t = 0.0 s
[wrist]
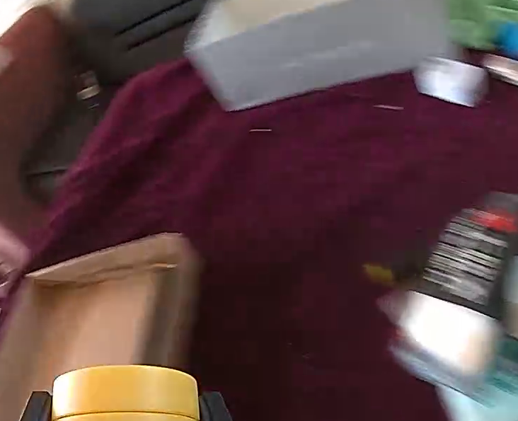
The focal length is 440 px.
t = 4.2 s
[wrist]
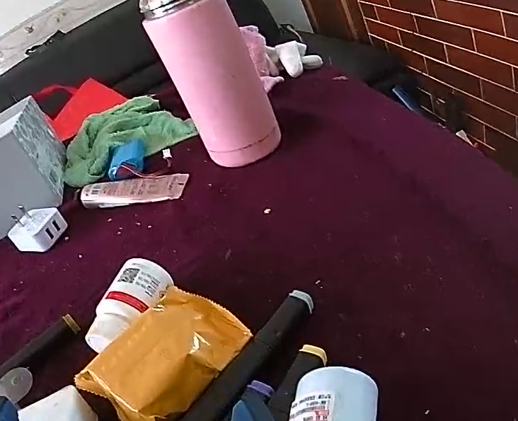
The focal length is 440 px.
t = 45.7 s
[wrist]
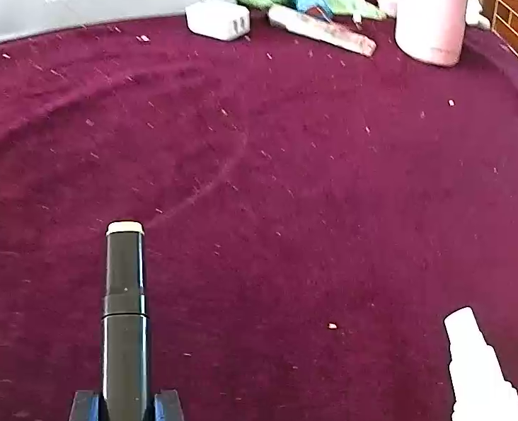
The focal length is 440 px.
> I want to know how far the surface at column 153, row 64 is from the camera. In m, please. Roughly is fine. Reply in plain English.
I'd estimate 0.34 m.
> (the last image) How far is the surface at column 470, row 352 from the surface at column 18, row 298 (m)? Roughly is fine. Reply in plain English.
Around 0.20 m, point to point.
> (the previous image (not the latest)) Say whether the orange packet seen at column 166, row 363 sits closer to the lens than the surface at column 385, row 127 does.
Yes.
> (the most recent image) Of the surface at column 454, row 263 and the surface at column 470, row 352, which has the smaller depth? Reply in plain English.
The surface at column 470, row 352, by the look of it.
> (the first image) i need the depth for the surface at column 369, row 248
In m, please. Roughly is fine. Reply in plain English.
The surface at column 369, row 248 sits about 0.32 m away.
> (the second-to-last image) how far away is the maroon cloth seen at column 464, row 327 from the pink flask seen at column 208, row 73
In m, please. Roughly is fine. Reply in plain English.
The distance is about 0.24 m.
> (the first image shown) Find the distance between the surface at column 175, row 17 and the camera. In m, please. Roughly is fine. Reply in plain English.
1.42 m or so.
